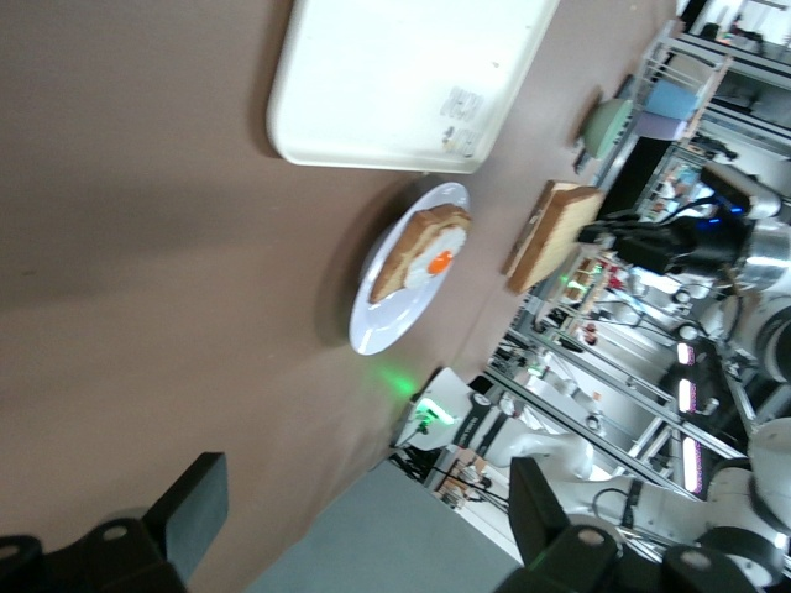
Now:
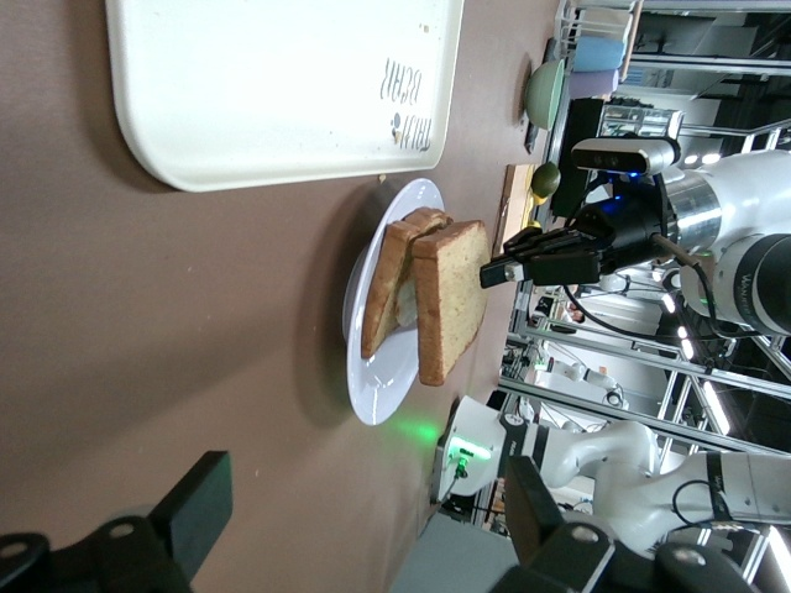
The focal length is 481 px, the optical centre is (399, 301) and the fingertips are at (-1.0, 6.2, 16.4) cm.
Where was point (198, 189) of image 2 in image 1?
[296, 162]
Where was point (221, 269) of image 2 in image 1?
[292, 214]
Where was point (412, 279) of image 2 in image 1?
[423, 256]
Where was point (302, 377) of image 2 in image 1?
[321, 301]
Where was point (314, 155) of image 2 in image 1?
[377, 151]
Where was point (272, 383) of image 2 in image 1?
[300, 298]
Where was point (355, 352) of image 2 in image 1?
[364, 296]
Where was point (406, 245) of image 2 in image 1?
[425, 230]
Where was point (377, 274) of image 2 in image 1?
[397, 245]
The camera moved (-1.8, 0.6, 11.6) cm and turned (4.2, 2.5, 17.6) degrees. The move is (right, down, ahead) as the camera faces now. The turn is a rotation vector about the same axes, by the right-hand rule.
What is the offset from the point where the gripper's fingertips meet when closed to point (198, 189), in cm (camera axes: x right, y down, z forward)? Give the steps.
Same point in image 1: (296, 162)
Lens distortion: small
With the camera's turn undone = (296, 162) rotated by (-4.2, -2.5, -17.6) degrees = (244, 238)
Shift in y = 238 - 189 = 49 px
Pixels from centre = 238 - 301 = -63 px
Depth = (focal length * move down - pixels from centre * move ahead) / shift = (481 * 0.6 - (-63) * 11.6) / 49 = (288.6 - (-730.8)) / 49 = 1019.4 / 49 = 20.8 cm
Right of the camera = (x - centre x) * depth / focal length = (198 - 399) * 20.8 / 481 = -8.7 cm
Down from the camera = (y - centre y) * depth / focal length = (189 - 301) * 20.8 / 481 = -4.8 cm
Offset = (right, down, depth) - fingertips = (-8.7, -4.8, 20.8) - (-1.0, 6.2, 16.4) = (-7.7, -11.0, 4.4) cm
If I closed now, would that point be between the fingertips? no
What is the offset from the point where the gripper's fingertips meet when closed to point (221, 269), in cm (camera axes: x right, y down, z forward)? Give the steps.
Same point in image 1: (292, 214)
Lens distortion: small
With the camera's turn undone = (292, 214) rotated by (-4.2, -2.5, -17.6) degrees = (255, 288)
Shift in x = 255 - 221 = 34 px
Pixels from centre = 255 - 399 = -144 px
Depth = (focal length * move right - pixels from centre * move ahead) / shift = (481 * (-1.8) - (-144) * 11.6) / 34 = (-865.8 - (-1670.4)) / 34 = 804.6 / 34 = 23.7 cm
Right of the camera = (x - centre x) * depth / focal length = (221 - 399) * 23.7 / 481 = -8.8 cm
Down from the camera = (y - centre y) * depth / focal length = (269 - 301) * 23.7 / 481 = -1.6 cm
Offset = (right, down, depth) - fingertips = (-8.8, -1.6, 23.7) - (-1.0, 6.2, 16.4) = (-7.8, -7.8, 7.3) cm
If I closed now, would that point be between the fingertips? no
